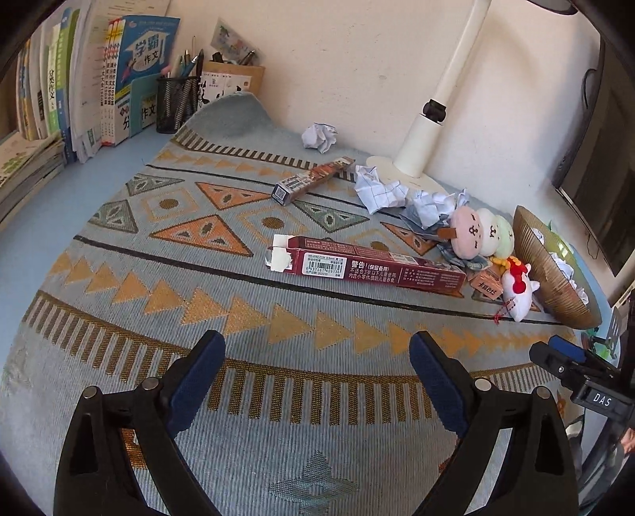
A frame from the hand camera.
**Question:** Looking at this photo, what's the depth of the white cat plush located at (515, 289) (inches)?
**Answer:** 7.6 in.

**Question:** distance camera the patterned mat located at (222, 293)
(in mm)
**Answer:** 146 mm.

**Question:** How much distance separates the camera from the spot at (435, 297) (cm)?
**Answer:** 19.7 cm.

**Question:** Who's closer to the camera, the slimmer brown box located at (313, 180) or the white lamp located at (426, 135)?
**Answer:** The slimmer brown box.

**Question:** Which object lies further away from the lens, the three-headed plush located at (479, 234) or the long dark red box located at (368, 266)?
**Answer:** The three-headed plush.

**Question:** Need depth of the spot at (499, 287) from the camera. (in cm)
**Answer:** 20.9 cm.

